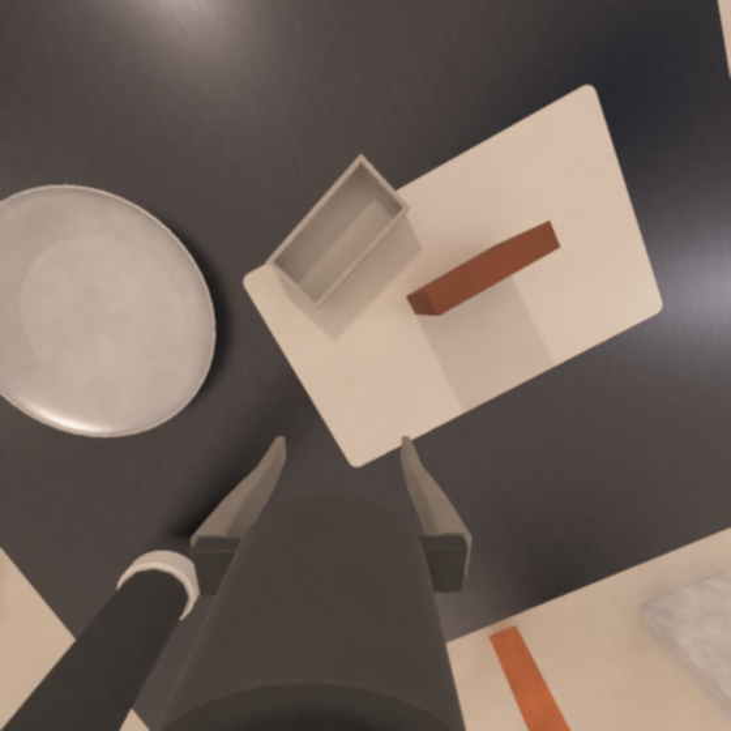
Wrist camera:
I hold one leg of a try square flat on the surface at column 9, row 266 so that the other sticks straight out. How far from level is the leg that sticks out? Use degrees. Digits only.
69

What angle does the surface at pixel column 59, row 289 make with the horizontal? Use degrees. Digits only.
0

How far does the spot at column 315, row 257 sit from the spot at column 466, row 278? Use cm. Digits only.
16

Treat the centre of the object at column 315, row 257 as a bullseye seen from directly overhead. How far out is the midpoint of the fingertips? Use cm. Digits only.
16

